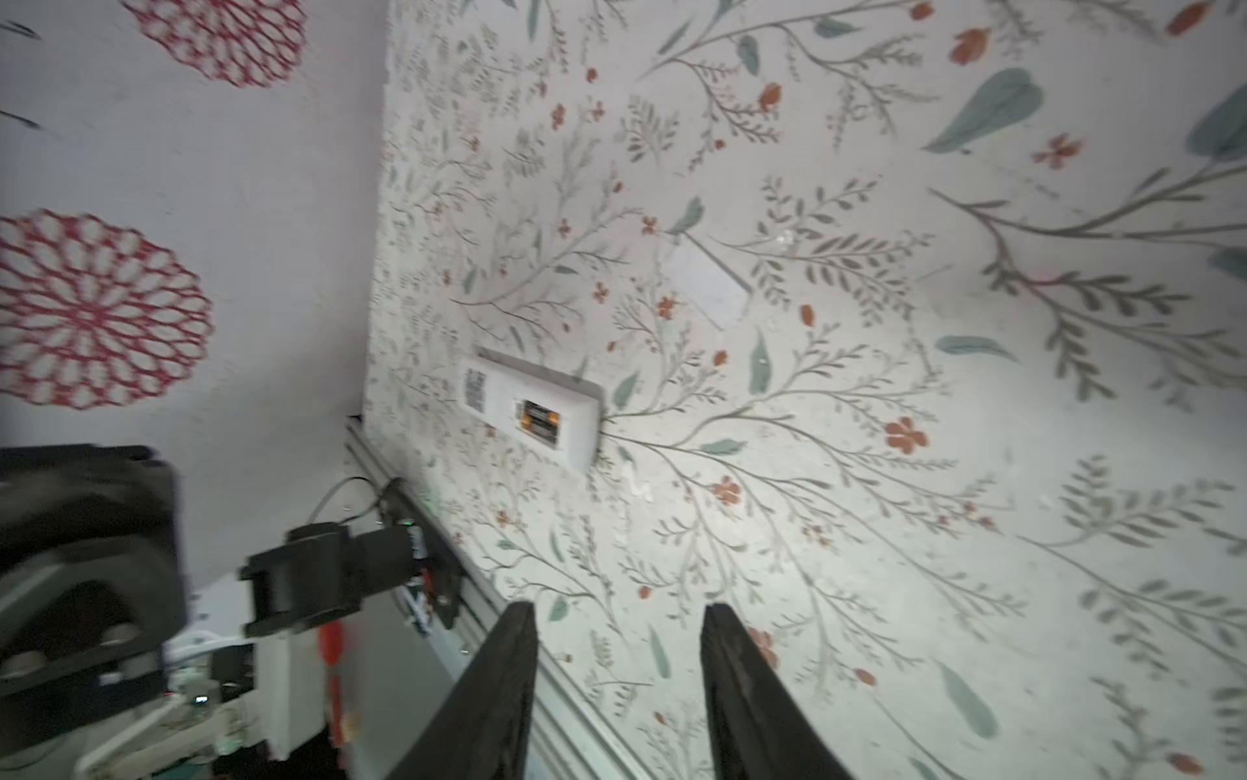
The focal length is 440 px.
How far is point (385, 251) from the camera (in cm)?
58.2
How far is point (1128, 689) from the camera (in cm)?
13.6
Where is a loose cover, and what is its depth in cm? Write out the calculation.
Location: (708, 283)
Edge pixels: (690, 303), (721, 266)
Apparent size = sqrt((721 - 690)^2 + (303 - 266)^2) = 48 px
True size: about 2.5 cm
Distance = focal length * true size / apparent size = 440 * 2.5 / 48 = 22.9 cm
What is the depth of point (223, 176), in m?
0.545
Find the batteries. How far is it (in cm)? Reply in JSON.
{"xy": [538, 421], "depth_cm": 31.6}
